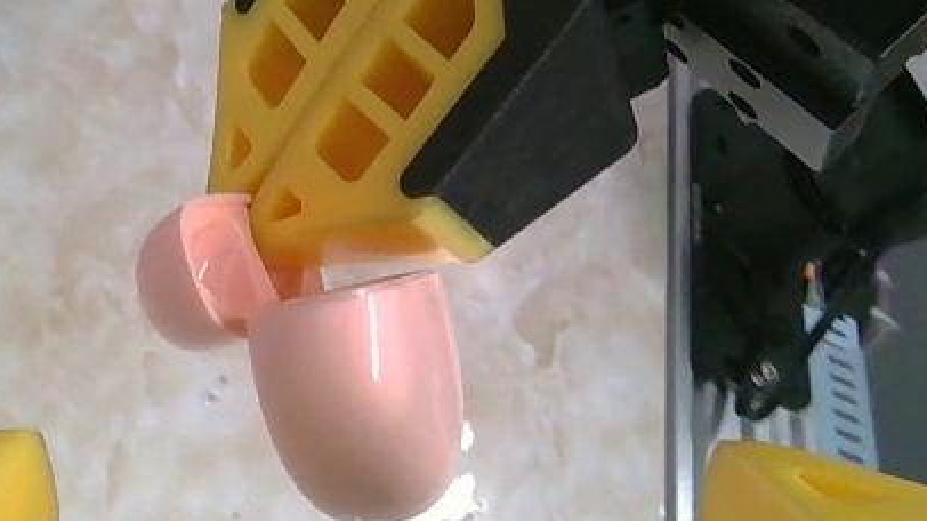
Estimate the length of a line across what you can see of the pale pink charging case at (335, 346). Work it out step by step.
Physical span ≈ 5.1 cm
Endpoints: (204, 198), (451, 477)
Apparent span = √((451 - 204)² + (477 - 198)²) = 373 px
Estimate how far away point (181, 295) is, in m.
0.12
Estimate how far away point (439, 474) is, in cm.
11.7
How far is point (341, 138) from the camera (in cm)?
13.4
